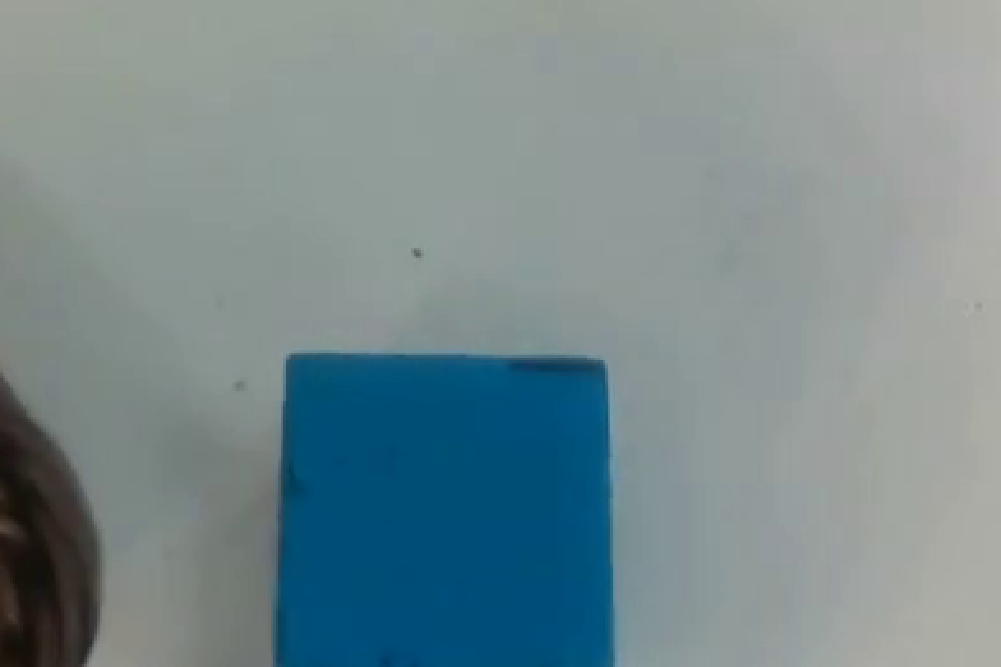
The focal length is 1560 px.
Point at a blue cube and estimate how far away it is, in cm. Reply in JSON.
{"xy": [445, 545], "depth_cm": 22.4}
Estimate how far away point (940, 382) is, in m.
0.28
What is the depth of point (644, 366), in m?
0.28
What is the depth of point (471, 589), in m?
0.22
